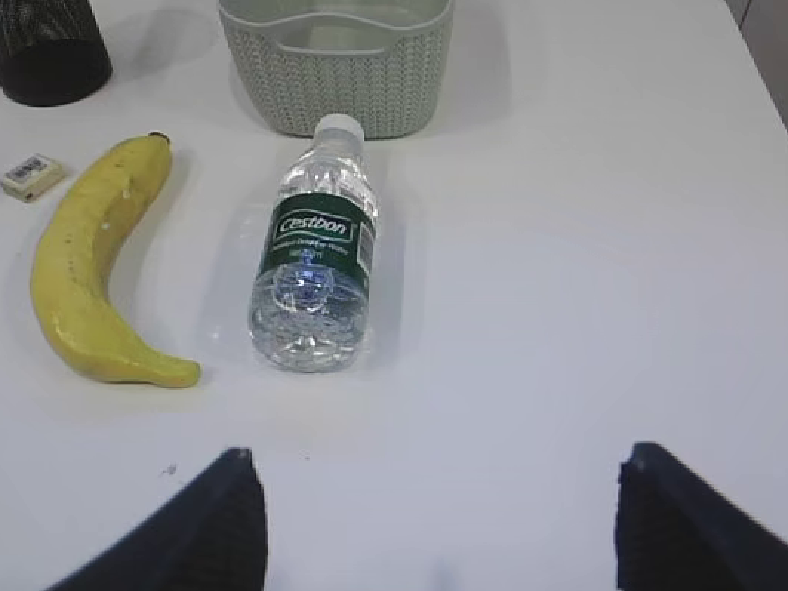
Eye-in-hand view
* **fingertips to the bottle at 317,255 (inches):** 10
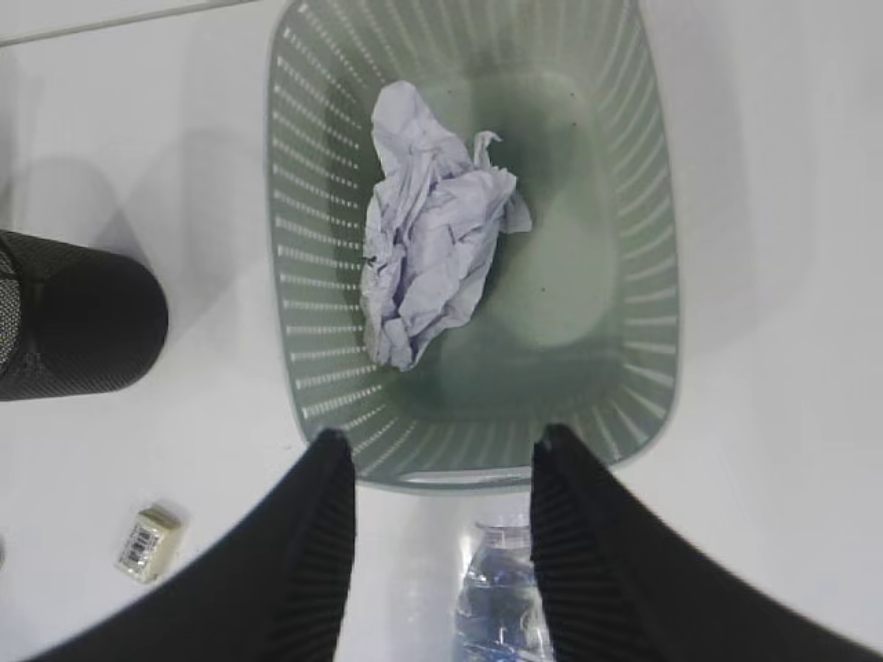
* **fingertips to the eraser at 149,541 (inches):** 12
